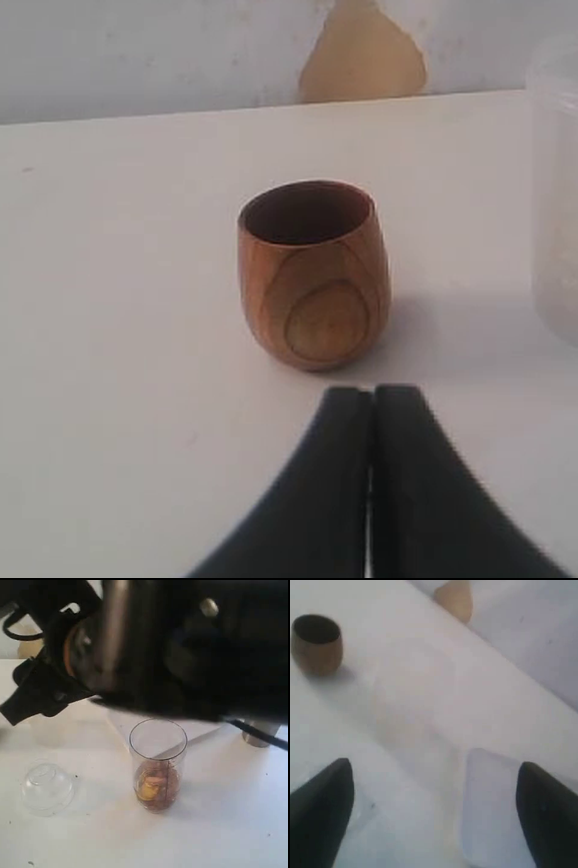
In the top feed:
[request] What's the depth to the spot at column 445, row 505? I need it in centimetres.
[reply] Its depth is about 8.4 cm.
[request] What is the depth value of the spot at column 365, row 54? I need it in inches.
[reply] The depth is 27.6 in.
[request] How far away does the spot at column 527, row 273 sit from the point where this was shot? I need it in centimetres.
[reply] 46.3 cm or so.
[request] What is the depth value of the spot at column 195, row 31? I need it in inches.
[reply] Around 27.5 in.
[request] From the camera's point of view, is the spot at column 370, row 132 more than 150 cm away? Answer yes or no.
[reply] no
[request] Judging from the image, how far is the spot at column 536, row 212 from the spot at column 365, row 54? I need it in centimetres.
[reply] The distance is about 34.7 cm.
